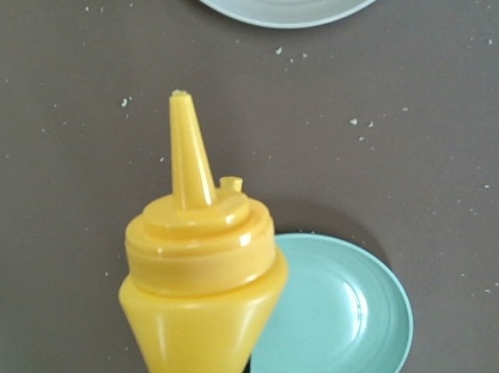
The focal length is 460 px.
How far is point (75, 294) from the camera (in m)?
0.41
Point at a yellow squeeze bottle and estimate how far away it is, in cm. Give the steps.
Position in the image: (199, 293)
Opposite edges: (129, 274), (267, 318)
Size in pixels = √((267 − 129)² + (318 − 274)²) = 145 px
Physical size ≈ 3.6 cm
Distance = focal length × physical size / size in pixels = 460 × 3.6 / 145 = 11.4 cm
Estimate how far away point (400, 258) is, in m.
0.39
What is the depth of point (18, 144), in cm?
35.8
